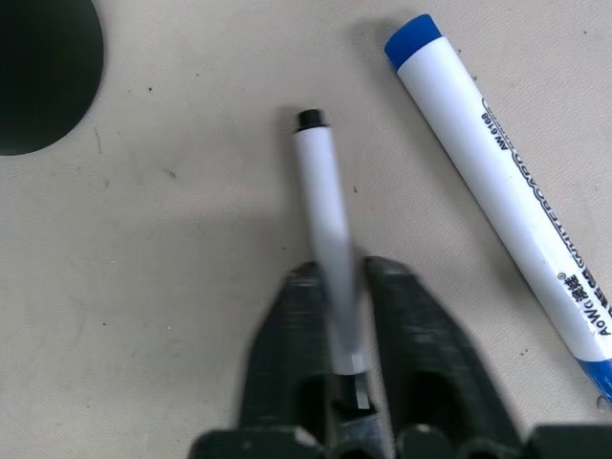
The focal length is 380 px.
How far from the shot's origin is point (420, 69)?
0.318ft

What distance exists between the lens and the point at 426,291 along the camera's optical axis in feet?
0.263

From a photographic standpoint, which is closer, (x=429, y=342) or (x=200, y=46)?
(x=429, y=342)

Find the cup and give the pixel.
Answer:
[43,72]

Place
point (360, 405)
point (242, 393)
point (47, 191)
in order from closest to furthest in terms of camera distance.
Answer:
point (242, 393), point (360, 405), point (47, 191)

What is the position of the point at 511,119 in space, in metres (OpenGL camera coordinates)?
(0.057, 0.031, -0.104)

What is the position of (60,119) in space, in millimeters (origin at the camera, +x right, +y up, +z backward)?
(-75, 35, -114)

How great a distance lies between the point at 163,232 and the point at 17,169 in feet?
0.174

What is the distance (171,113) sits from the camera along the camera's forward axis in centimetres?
11.3

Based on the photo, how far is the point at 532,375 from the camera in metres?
0.106

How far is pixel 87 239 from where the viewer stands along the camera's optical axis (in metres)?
0.119

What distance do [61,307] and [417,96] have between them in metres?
0.126

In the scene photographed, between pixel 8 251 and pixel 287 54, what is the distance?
109mm

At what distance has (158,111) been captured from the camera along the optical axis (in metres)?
0.113

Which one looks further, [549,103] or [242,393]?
[549,103]

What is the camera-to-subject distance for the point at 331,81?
0.107 metres

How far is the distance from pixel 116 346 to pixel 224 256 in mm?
47

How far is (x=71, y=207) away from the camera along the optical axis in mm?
118

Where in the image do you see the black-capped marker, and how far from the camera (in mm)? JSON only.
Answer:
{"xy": [320, 191], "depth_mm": 103}
